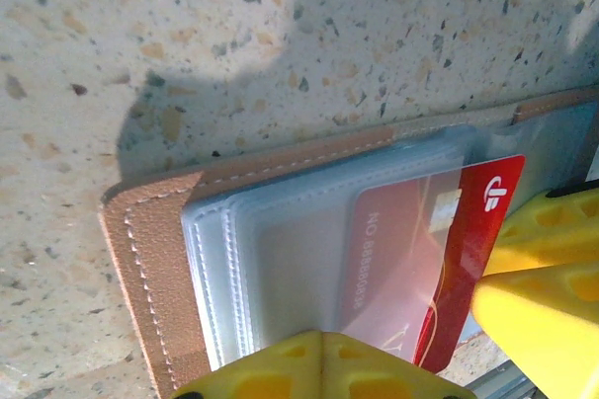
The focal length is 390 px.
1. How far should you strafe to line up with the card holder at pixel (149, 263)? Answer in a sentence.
The left-right offset of the card holder at pixel (149, 263) with respect to the end effector is 0.031 m to the left.
